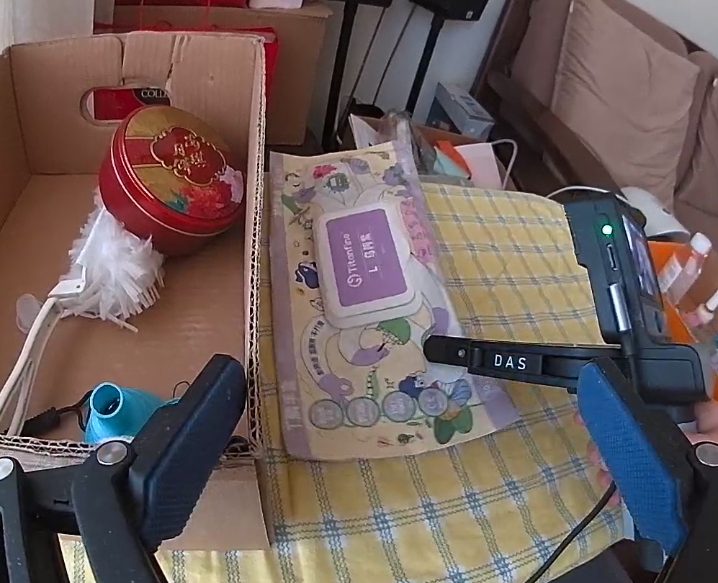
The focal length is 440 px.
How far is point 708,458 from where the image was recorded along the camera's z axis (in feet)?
0.199

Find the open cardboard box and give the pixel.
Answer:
[254,206]

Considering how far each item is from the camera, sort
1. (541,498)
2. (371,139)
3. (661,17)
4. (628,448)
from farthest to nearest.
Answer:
(661,17) > (371,139) > (541,498) > (628,448)

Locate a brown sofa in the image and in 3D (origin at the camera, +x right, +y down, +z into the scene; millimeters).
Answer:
(665, 120), at (843, -455, 942)

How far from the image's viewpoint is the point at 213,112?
35.4 cm

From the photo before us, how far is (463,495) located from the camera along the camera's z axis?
24.7 cm

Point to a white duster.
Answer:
[115, 270]

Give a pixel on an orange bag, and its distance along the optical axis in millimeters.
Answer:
(688, 278), 478 millimeters

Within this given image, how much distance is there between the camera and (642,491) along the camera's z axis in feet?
0.222

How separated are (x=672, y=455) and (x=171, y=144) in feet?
1.045

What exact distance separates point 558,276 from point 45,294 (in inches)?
18.34

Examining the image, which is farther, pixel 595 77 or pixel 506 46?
pixel 506 46

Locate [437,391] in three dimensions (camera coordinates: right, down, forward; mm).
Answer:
(50, 66, 283)

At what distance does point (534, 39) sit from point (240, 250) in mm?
1012

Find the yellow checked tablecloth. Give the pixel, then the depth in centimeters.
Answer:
[486, 494], 24.9 centimeters

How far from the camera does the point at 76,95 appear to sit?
310mm

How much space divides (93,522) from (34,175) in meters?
0.437

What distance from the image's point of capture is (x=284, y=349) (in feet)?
0.959

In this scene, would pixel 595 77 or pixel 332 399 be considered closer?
pixel 332 399

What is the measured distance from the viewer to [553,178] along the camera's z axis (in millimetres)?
753

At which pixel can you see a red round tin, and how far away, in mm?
[172,178], 270 mm

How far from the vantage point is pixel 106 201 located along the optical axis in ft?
0.865

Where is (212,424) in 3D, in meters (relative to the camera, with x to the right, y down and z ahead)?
(-0.034, 0.031, 0.095)
